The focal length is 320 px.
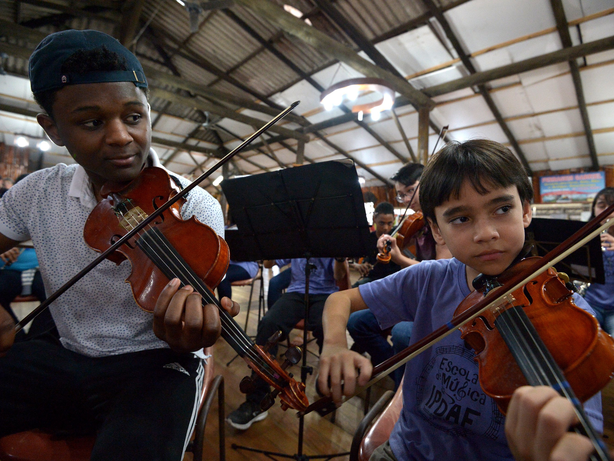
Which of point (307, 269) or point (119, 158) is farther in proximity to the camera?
point (307, 269)

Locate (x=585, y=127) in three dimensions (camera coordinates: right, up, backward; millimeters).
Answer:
(6328, 2340, -7037)

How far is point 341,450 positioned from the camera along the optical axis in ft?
6.44

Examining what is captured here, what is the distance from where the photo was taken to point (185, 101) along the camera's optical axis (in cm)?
773

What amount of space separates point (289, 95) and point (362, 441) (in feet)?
29.2

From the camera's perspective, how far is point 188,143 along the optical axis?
44.5 feet

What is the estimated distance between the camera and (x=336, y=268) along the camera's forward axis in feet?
8.94

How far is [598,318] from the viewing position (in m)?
2.43

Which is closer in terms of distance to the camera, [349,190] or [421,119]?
[349,190]

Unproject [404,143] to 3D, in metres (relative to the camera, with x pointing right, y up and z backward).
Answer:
(2.99, 2.65, -9.69)

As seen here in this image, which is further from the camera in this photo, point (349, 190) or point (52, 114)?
point (349, 190)

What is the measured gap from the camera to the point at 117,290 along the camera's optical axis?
3.75 ft

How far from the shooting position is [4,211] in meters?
1.17

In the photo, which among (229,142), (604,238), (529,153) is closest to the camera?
(604,238)

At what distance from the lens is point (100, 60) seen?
969 millimetres

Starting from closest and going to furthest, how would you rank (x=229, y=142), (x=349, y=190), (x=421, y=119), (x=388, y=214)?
(x=349, y=190)
(x=388, y=214)
(x=421, y=119)
(x=229, y=142)

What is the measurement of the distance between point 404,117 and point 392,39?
9.35 feet

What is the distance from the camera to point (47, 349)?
114cm

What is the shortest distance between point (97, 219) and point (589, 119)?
30.8ft

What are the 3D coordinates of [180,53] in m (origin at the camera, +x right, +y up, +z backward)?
(-3.37, 4.74, -8.69)

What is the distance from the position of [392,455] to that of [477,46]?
6.73 metres

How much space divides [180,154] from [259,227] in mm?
13596

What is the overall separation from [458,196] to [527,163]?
9.96m
